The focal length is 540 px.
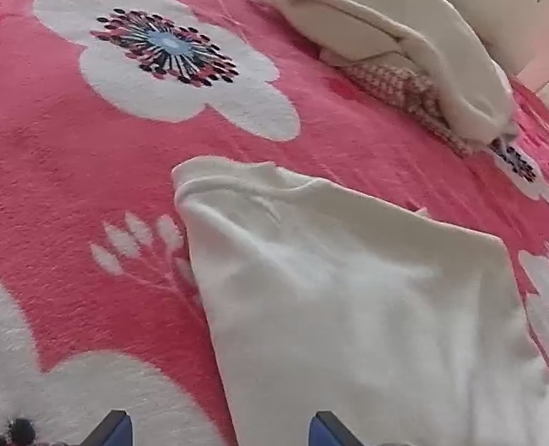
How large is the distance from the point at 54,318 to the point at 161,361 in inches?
1.94

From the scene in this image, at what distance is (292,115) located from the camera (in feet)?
1.506

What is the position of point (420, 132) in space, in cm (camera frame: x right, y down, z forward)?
(17.9, -11.3, 63.4)

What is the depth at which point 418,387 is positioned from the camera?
24.3 cm

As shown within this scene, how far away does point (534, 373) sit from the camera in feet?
1.058

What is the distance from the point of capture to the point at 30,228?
231mm

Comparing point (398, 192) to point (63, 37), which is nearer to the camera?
point (63, 37)

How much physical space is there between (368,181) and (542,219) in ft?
1.295

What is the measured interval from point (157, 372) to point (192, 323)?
34 millimetres

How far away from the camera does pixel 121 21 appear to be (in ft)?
1.425

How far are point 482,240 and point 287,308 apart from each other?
0.203 meters

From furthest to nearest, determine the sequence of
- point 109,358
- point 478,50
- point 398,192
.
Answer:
point 478,50, point 398,192, point 109,358

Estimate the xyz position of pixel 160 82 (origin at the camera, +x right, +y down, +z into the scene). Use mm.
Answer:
(-83, -106, 384)

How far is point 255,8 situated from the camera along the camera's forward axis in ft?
2.148

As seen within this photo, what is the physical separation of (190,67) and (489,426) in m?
0.344

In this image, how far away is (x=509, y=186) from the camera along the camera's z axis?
0.690m

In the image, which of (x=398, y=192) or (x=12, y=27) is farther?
(x=398, y=192)

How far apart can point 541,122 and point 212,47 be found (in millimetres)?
1061

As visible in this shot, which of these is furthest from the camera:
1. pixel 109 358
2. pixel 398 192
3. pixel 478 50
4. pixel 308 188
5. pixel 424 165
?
pixel 478 50

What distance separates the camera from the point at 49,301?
0.685ft

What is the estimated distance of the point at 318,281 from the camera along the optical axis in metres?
0.258

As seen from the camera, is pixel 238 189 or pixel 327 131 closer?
pixel 238 189

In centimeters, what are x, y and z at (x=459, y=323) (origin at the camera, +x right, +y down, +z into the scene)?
(11.5, 5.9, 31.2)
